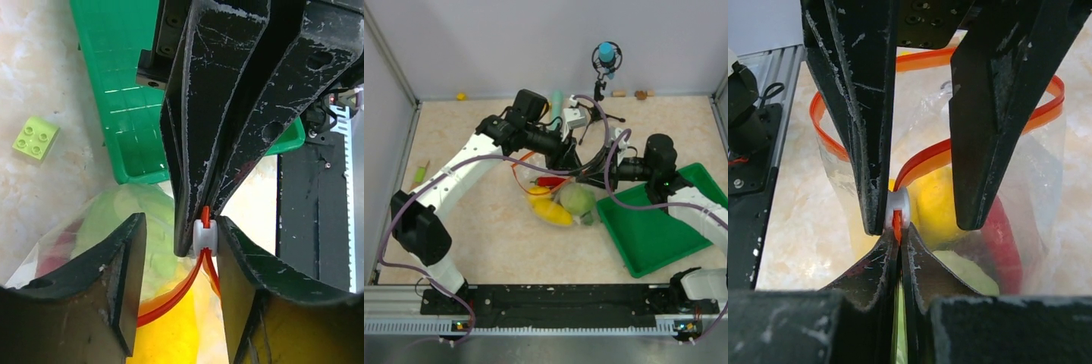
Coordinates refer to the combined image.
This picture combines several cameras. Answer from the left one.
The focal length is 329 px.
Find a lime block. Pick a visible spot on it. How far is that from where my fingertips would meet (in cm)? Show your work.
Where the fingertips would meet: pixel (178, 224), depth ≈ 14.9 cm
Lime block: pixel (36, 139), depth ≈ 35.4 cm
Forward = object depth − fingertip depth = 35.4 − 14.9 = 20.5 cm
Right of the fingertips ≈ -15.3 cm
Down from the fingertips ≈ -6.6 cm
Distance = √(forward² + right² + down²) = √(20.5² + (-15.3)² + (-6.6)²) = 26.4 cm
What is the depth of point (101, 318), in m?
0.071
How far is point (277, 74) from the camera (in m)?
0.105
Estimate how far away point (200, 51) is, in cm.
10.2
